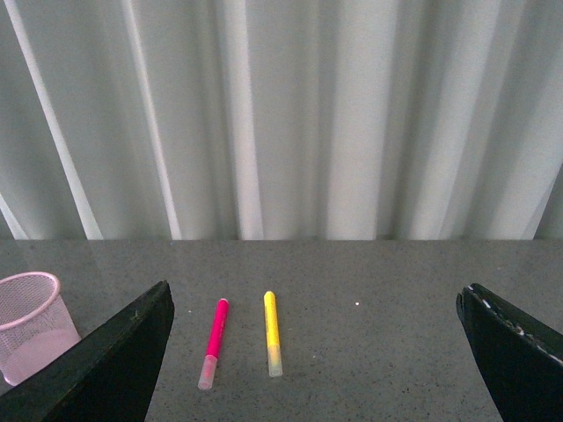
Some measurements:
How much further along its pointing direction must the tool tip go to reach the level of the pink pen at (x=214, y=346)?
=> I'd say 21.5 centimetres.
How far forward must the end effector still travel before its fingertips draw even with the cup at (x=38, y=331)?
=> Estimated 17.5 centimetres.
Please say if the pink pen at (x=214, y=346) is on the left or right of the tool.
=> I'd say left.
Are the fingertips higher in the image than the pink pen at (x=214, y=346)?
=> Yes.
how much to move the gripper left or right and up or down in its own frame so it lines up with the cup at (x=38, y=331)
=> In the gripper frame, pointing the fingers straight at the cup at (x=38, y=331) calls for a shift of 26.2 centimetres to the left and 21.6 centimetres down.
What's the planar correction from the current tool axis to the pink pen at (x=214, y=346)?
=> Move the gripper 9.2 centimetres to the left and 28.5 centimetres down.
